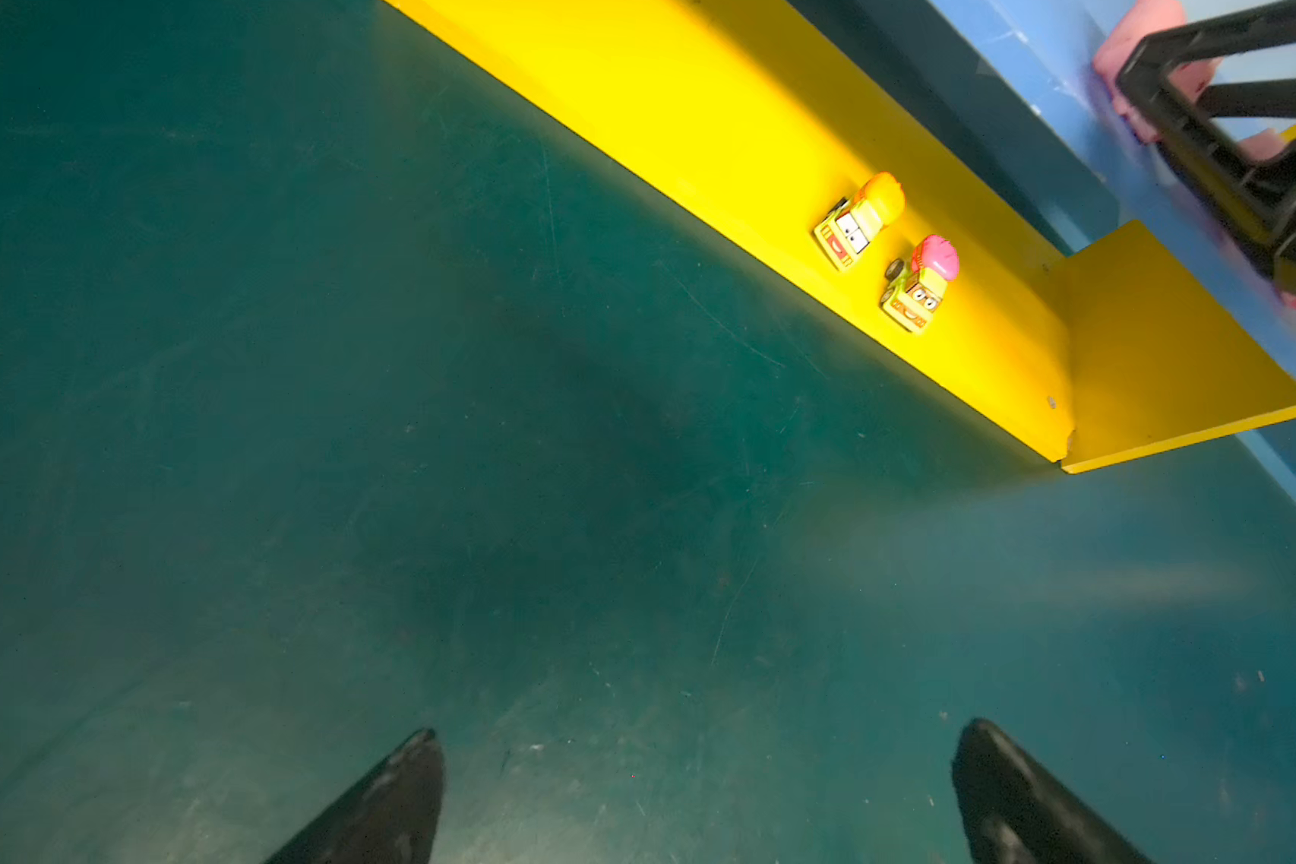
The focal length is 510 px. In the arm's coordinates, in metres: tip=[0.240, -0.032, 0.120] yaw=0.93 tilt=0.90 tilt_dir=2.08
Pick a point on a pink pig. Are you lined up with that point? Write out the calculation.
Pink pig: pixel (1156, 14)
Going straight down, the gripper lands at: (553, 697)
Offset right in the picture: about 0.133 m
Offset up in the picture: about 0.193 m
Picture right, in the arm's axes = (cos(yaw), sin(yaw)) = (cos(0.93), sin(0.93)) = (0.598, 0.802)
Picture up, in the arm's axes = (-sin(yaw), cos(yaw)) = (-0.802, 0.598)
Move = offset right * picture right + offset up * picture up = 0.133 * (0.598, 0.802) + 0.193 * (-0.802, 0.598) = (-0.075, 0.222) m
Goal = tip + move = (0.240, -0.032) + (-0.075, 0.222) = (0.165, 0.190) m
Distance to move = sqrt((-0.075)^2 + 0.222^2) = 0.234 m
Lined up (within 0.02 m)? 0.234 >= 0.02, so no
